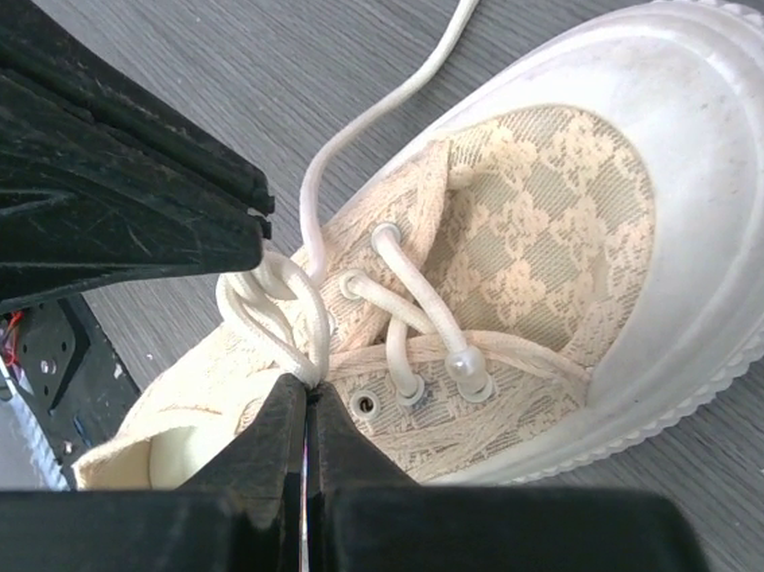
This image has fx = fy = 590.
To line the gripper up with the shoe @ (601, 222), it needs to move 0.06 m to the right.
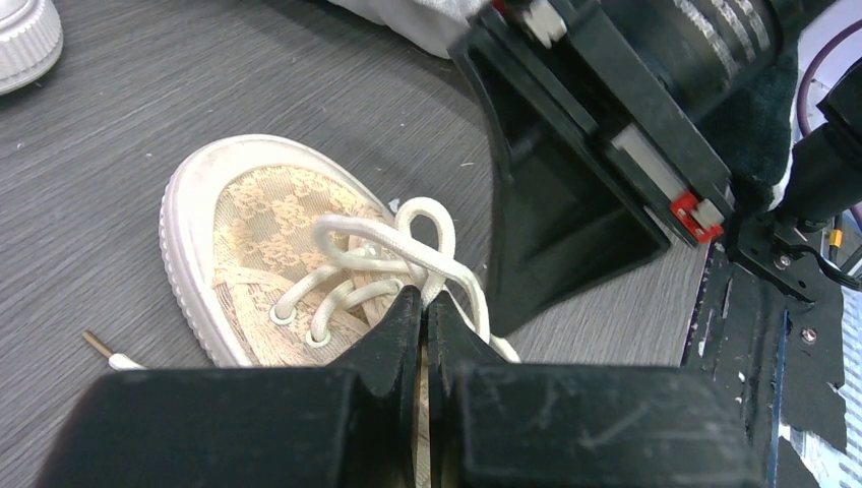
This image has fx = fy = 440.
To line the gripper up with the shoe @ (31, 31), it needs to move 0.19 m to the left.
